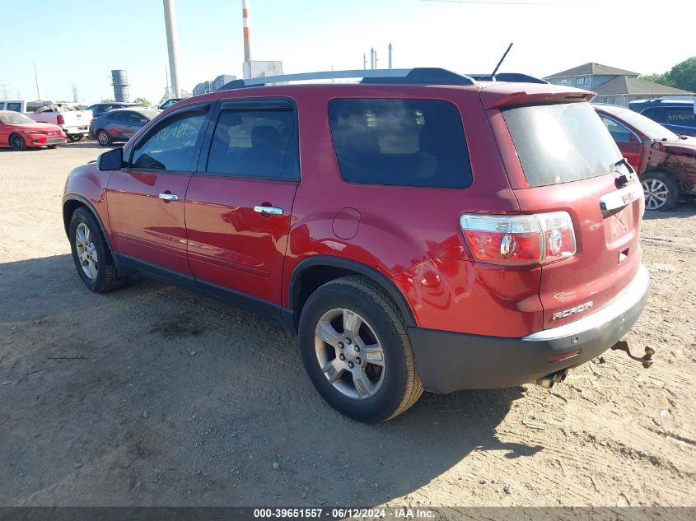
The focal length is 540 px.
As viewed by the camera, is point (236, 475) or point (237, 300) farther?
point (237, 300)

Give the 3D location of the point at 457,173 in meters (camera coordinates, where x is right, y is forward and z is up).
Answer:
(0.53, 2.62, 0.42)

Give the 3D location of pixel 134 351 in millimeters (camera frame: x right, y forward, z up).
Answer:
(-1604, 4047, -687)

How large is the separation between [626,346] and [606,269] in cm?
62

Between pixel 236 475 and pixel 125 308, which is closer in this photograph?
pixel 236 475

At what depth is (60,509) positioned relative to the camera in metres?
2.53

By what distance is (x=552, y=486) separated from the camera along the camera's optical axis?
2633 mm

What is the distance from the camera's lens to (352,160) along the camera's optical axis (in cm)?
305

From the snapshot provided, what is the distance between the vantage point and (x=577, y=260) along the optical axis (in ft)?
8.50

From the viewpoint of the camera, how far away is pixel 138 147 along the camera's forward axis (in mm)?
4555

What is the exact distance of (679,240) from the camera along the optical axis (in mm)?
6977

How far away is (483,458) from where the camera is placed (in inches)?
113

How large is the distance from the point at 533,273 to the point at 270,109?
2.04 m

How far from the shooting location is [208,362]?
3883mm

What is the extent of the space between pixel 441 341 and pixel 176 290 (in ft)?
11.3

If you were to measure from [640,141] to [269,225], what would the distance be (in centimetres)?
789

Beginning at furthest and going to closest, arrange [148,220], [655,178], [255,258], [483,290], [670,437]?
1. [655,178]
2. [148,220]
3. [255,258]
4. [670,437]
5. [483,290]

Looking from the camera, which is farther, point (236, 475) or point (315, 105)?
point (315, 105)

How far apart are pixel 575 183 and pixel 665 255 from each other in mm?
4435

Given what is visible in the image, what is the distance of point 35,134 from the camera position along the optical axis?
20609mm

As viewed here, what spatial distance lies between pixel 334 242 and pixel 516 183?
103 centimetres

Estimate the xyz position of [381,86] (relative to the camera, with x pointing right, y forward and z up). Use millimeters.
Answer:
(188, 3004, 975)

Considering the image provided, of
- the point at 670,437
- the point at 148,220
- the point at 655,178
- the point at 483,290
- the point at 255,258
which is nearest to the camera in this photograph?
the point at 483,290
